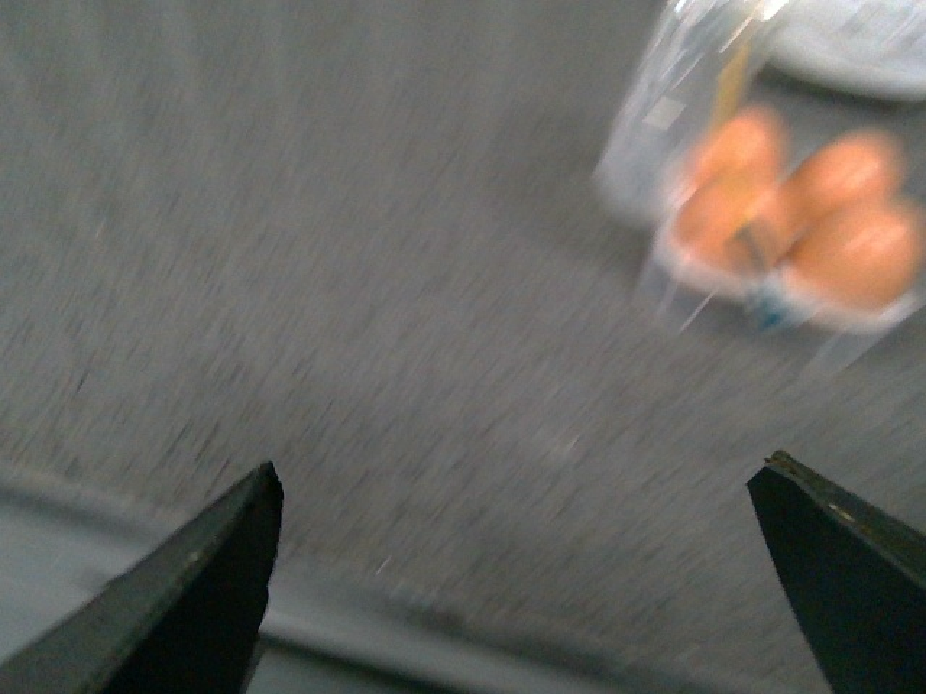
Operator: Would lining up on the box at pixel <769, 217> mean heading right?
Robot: yes
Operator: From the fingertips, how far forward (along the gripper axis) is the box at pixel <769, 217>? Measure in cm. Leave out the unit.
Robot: 12.7
